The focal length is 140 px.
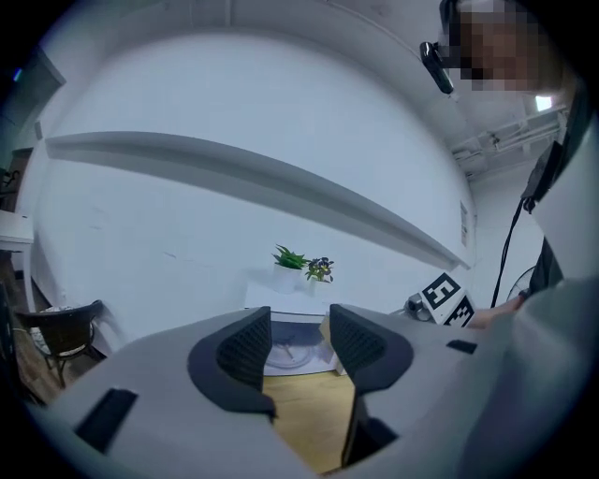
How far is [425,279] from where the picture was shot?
109.8 cm

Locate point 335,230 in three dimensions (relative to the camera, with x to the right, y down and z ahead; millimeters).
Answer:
(193, -47, 771)

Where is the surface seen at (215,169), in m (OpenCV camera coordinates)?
(-0.415, -0.339, 0.588)

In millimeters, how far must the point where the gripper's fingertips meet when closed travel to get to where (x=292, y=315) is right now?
290

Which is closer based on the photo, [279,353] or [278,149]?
[279,353]

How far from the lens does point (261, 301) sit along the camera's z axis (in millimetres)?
374

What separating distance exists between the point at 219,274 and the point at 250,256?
16.7 centimetres

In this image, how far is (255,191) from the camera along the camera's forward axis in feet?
2.124

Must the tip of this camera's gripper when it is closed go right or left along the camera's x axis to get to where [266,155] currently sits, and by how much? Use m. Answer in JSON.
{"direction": "left", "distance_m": 0.144}

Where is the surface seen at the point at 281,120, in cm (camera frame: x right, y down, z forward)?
(-8.8, -53.6, 52.3)

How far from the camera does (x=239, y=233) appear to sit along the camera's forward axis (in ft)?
2.036

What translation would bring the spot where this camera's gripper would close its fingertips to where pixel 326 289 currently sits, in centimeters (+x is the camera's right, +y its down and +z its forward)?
(9.2, 14.6, 42.4)

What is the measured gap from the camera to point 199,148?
489mm

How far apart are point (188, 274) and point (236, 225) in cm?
32.3

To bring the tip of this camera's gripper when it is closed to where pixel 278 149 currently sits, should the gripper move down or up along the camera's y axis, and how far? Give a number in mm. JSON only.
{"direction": "up", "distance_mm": 421}

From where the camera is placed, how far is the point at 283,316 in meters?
0.347

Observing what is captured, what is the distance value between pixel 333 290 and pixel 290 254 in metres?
0.408

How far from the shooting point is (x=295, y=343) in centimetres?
47.5

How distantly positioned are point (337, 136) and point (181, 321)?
1.208 meters

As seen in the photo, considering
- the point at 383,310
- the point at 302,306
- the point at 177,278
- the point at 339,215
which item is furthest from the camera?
the point at 383,310

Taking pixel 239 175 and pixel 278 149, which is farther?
pixel 239 175

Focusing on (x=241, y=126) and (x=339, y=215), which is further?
(x=339, y=215)

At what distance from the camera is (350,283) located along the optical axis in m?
0.804

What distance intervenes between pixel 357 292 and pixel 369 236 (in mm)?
364

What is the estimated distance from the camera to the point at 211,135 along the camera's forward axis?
437 millimetres

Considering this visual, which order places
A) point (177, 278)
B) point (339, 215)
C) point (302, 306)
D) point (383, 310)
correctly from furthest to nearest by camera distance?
point (383, 310) → point (339, 215) → point (177, 278) → point (302, 306)

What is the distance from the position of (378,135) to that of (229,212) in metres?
0.982
